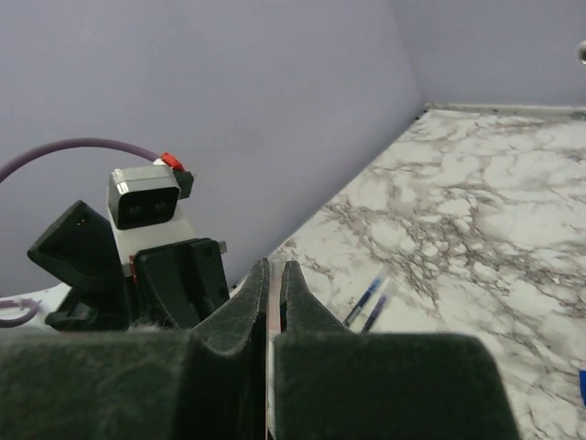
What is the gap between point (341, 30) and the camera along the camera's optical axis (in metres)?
0.758

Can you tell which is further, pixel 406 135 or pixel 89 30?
pixel 406 135

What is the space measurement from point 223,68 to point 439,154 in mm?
458

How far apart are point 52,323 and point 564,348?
21.09 inches

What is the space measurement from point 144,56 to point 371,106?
0.505 meters

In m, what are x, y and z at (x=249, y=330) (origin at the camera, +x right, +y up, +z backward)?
(-0.010, -0.023, -0.078)

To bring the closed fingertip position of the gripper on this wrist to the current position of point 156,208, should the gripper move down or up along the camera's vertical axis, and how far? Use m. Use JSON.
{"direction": "up", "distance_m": 0.029}

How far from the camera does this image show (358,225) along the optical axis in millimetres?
706

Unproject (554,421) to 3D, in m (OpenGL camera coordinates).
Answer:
(0.255, -0.196, -0.351)

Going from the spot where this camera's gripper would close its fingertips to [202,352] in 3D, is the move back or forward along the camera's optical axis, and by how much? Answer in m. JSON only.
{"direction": "back", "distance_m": 0.109}

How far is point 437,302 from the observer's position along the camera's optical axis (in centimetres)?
50.5

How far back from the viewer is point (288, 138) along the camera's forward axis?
775 mm

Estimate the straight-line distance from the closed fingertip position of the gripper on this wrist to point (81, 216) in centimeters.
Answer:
22.0

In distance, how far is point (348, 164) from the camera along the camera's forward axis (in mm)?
874

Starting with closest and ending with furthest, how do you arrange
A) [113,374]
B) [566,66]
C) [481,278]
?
[113,374] → [481,278] → [566,66]

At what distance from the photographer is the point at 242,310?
0.092 meters

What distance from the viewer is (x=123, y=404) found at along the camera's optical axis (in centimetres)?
2.9

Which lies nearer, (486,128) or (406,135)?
(486,128)

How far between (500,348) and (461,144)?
17.24 inches

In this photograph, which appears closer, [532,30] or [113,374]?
[113,374]

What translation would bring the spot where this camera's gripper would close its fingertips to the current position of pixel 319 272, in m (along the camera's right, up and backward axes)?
(0.049, -0.074, -0.521)

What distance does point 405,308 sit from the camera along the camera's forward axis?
524 mm

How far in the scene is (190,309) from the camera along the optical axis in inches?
9.55

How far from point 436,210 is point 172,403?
649 millimetres

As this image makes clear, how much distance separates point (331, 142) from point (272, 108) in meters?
0.169

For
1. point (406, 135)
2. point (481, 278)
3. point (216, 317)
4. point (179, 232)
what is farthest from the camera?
point (406, 135)

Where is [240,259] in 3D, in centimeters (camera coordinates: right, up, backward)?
(-12.5, -8.4, -80.9)
